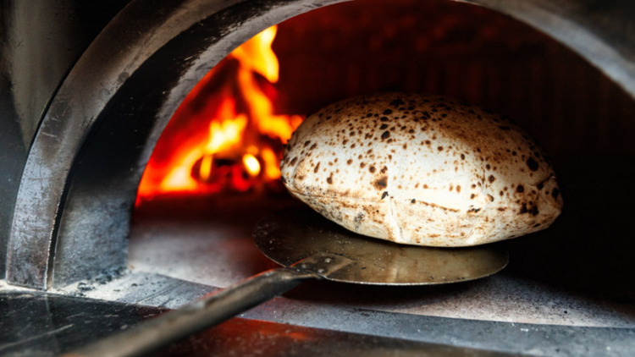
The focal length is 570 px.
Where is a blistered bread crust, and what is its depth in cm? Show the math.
Pixel: (420, 172)
Opposite edges: (285, 151), (560, 194)
Span in the image = √((560 - 285)² + (194 - 151)²) = 278 px
Physical span ≈ 22.5 cm
Distance from the camera = focal length × physical span / span in the image = 570 × 22.5 / 278 = 46.1 cm
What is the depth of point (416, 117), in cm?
47.0
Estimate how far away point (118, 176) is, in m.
0.525
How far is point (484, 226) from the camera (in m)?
0.449
